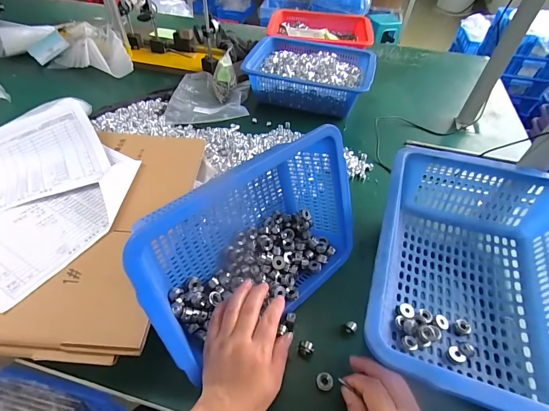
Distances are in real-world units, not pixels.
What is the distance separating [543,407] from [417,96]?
818mm

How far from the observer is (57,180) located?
1.682ft

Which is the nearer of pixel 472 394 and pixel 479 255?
pixel 472 394

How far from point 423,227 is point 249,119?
0.455m

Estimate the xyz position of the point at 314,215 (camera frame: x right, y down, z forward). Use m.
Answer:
(0.063, 0.016, 0.522)

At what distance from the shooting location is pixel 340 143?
0.432 meters

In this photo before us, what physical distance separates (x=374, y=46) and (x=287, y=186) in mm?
892

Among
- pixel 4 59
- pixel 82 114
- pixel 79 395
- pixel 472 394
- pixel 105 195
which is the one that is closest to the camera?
pixel 472 394

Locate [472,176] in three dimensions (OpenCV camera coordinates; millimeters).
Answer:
(316, -47, 528)

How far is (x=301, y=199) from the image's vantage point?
518mm

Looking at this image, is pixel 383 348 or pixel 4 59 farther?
pixel 4 59

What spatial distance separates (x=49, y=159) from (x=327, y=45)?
29.82 inches

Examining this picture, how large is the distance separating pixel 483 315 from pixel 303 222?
0.289m

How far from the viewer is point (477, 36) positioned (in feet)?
7.539

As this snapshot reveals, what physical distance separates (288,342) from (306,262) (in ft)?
0.428

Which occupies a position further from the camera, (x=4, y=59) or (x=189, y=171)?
(x=4, y=59)

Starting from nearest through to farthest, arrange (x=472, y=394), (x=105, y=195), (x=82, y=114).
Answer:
(x=472, y=394) → (x=105, y=195) → (x=82, y=114)

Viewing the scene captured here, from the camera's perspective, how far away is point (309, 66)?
84.7 centimetres

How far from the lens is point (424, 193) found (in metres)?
0.559

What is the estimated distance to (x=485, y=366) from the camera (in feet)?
1.392

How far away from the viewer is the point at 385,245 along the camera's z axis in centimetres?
41.2

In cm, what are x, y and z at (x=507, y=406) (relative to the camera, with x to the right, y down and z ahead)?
(20.8, 18.0, 29.7)

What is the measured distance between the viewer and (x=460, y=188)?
54.3cm
